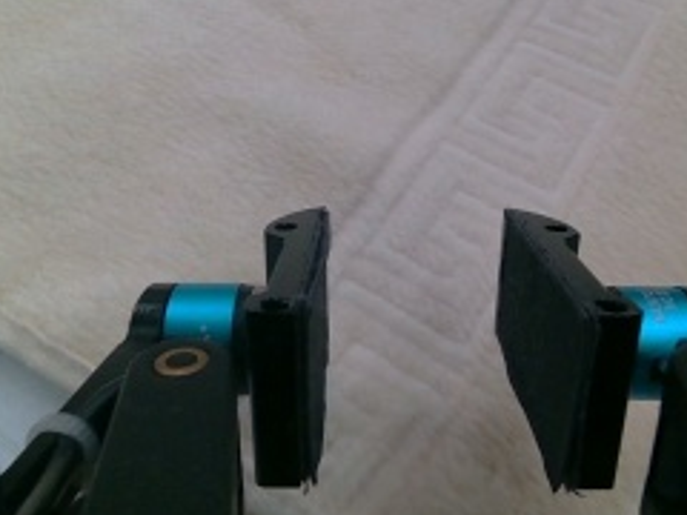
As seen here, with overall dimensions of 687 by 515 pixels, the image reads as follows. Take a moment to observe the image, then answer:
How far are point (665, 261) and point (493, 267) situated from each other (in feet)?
0.149

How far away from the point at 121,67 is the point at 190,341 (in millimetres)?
137

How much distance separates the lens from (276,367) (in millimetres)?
75

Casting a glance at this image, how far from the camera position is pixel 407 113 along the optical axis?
178 millimetres

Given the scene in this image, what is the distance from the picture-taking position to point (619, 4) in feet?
0.671

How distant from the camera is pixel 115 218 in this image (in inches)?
6.26

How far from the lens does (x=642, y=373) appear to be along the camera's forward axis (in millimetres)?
76

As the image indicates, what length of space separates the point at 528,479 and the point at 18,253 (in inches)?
5.11

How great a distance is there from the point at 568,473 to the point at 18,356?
0.119 metres

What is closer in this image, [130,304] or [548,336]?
[548,336]

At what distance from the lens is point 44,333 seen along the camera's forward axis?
0.472ft

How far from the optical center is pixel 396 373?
14.2 cm

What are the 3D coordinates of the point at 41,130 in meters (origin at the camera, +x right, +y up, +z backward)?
(-0.084, 0.035, -0.172)

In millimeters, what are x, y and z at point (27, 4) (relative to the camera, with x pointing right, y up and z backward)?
(-101, 81, -196)

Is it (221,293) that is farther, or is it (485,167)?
(485,167)

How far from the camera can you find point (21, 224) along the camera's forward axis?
0.516 ft

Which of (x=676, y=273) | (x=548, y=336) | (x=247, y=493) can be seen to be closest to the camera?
(x=548, y=336)

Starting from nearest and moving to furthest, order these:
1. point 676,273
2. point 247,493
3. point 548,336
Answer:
point 548,336, point 247,493, point 676,273

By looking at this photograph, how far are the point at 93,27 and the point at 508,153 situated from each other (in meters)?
0.133

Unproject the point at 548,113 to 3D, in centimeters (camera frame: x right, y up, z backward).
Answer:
(6.0, 4.3, -18.0)

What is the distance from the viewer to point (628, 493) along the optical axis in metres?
0.128

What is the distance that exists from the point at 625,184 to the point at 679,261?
0.025 meters

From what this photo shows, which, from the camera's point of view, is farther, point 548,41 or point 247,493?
point 548,41
